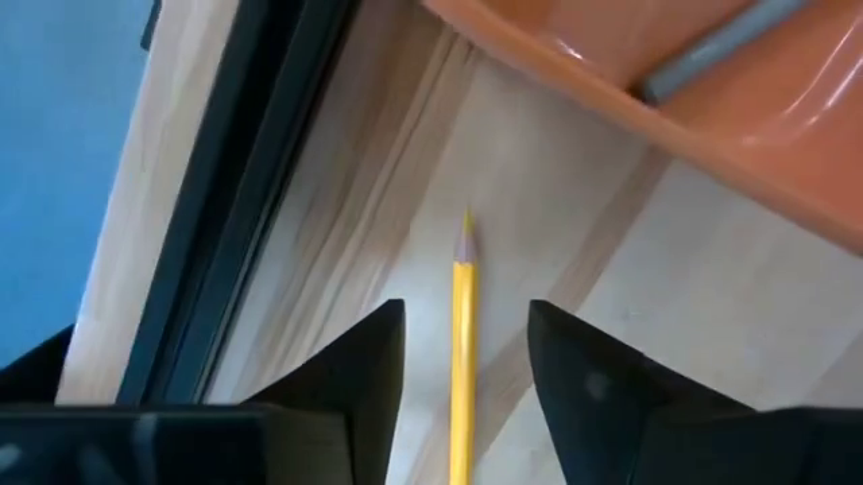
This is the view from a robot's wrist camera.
Prompt: With x increasing toward the image's left edge, which of the grey stick @ x=715, y=53 or the yellow pencil @ x=461, y=353 has the smaller x?
(A) the grey stick (B) the yellow pencil
Response: A

Prompt: With y growing downward, would a filter keeping objects whose y is greater than the y of the yellow pencil @ x=461, y=353 keep the grey stick @ x=715, y=53?
(A) yes (B) no
Response: B

Prompt: A gripper heading camera-right to come level with the grey stick @ x=715, y=53 halts here. Which error is this, stopped short or overshot?
(A) stopped short (B) overshot
Response: A

